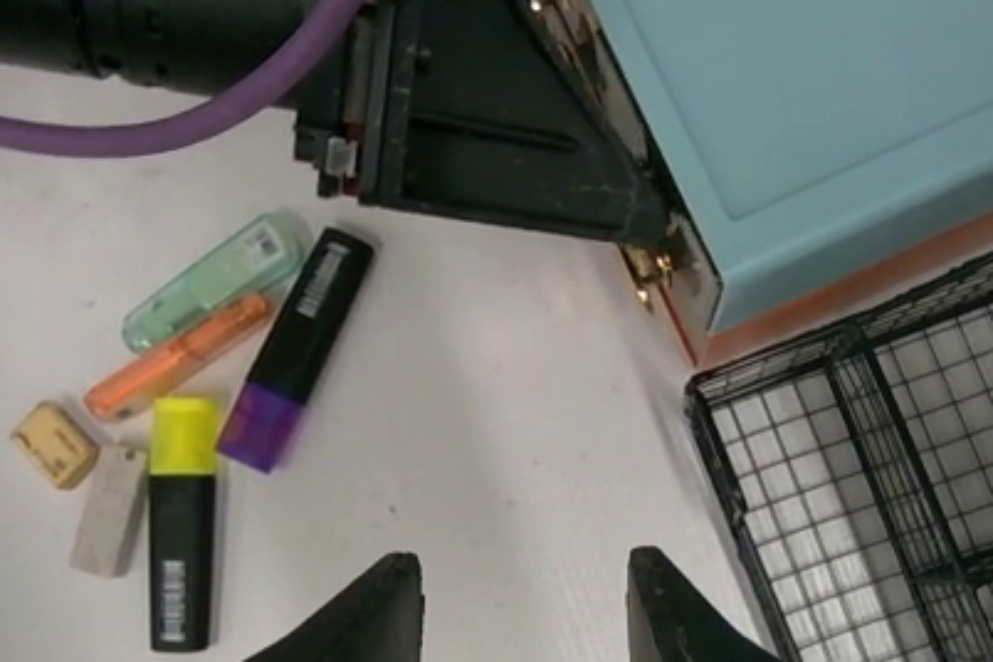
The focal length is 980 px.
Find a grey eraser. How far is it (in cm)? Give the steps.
Location: (104, 537)
Edge pixels: (96, 573), (127, 448)
Size in the image = √((127 − 96)² + (573 − 448)²) = 129 px
Actual size ≈ 5.3 cm
Distance from the camera = focal length × actual size ÷ size in the image = 980 × 5.3 ÷ 129 = 40.3 cm
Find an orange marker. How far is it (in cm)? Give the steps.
Location: (127, 391)
Edge pixels: (94, 414), (268, 302)
Size in the image = √((268 − 94)² + (414 − 302)²) = 207 px
Actual size ≈ 8.4 cm
Distance from the camera = focal length × actual size ÷ size in the image = 980 × 8.4 ÷ 207 = 39.8 cm
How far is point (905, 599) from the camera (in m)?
0.379
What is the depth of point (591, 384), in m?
0.400
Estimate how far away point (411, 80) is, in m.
0.233
